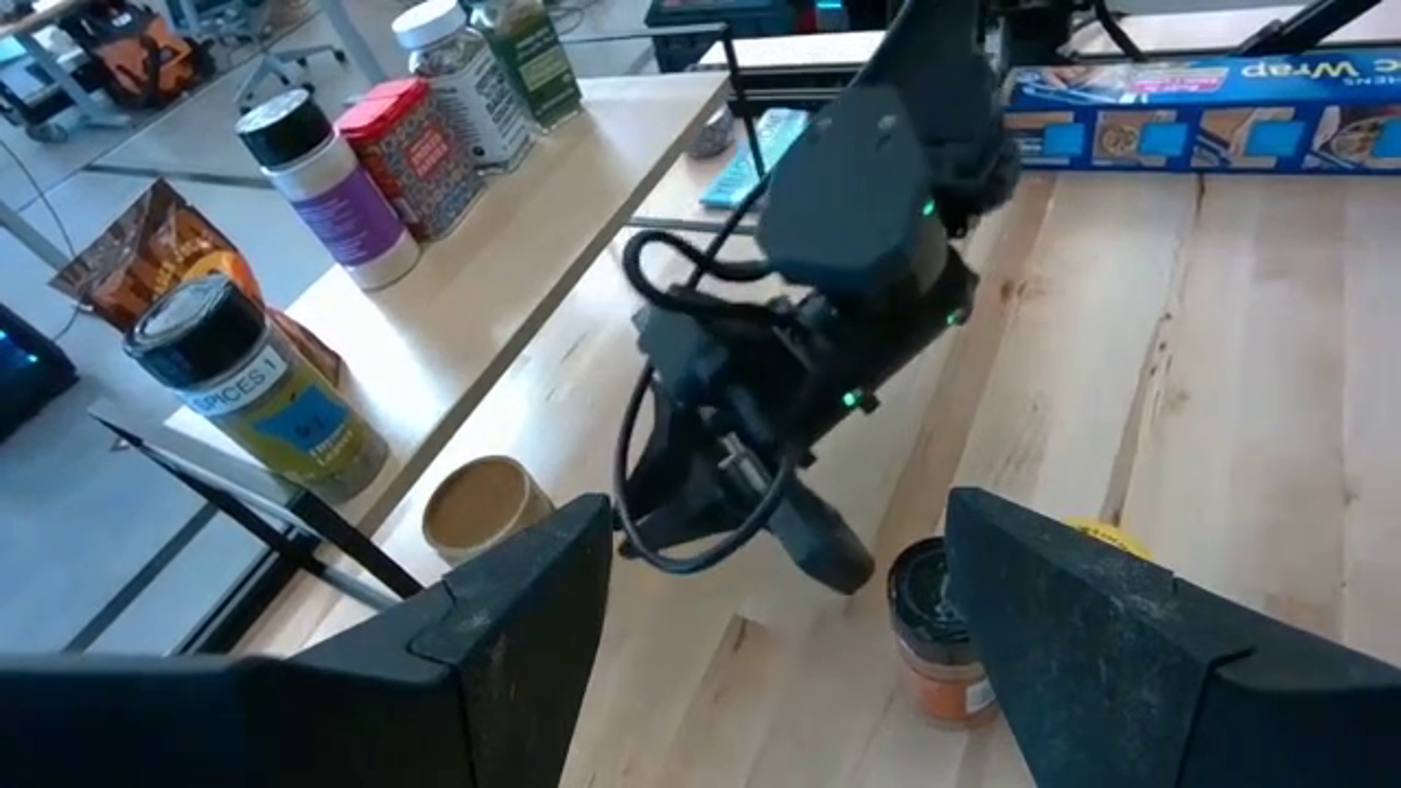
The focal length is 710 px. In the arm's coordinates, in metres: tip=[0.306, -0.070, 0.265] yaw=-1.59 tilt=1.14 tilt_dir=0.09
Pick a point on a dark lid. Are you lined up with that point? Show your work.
Dark lid: at (931, 631)
Going straight down, the gripper lands: below the picture
Gap right in the picture ≈ 0.034 m
Gap up in the picture ≈ 0.059 m
Picture right, in the arm's axes = (cos(yaw), sin(yaw)) = (cos(-1.59), sin(-1.59)) = (-0.019, -1.000)
Picture up, in the arm's axes = (-sin(yaw), cos(yaw)) = (1.000, -0.019)
Move = gap right · picture right + gap up · picture up = 0.034 · (-0.019, -1.000) + 0.059 · (1.000, -0.019) = (0.058, -0.035) m
Goal = tip + move = (0.306, -0.070) + (0.058, -0.035) = (0.364, -0.105) m
Distance to move = √(0.058² + (-0.035)²) = 0.068 m
Lined up (within 0.02 m)? 0.068 ≥ 0.02, so no
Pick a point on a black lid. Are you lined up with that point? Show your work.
Black lid: at (198, 331)
Going straight down, the gripper lands: below the picture
Gap right in the picture ≈ -0.206 m
Gap up in the picture ≈ 0.133 m
Picture right, in the arm's axes = (cos(yaw), sin(yaw)) = (cos(-1.59), sin(-1.59)) = (-0.019, -1.000)
Picture up, in the arm's axes = (-sin(yaw), cos(yaw)) = (1.000, -0.019)
Move = gap right · picture right + gap up · picture up = -0.206 · (-0.019, -1.000) + 0.133 · (1.000, -0.019) = (0.137, 0.203) m
Goal = tip + move = (0.306, -0.070) + (0.137, 0.203) = (0.443, 0.133) m
Distance to move = √(0.137² + 0.203²) = 0.245 m
Lined up (within 0.02 m)? 0.245 ≥ 0.02, so no
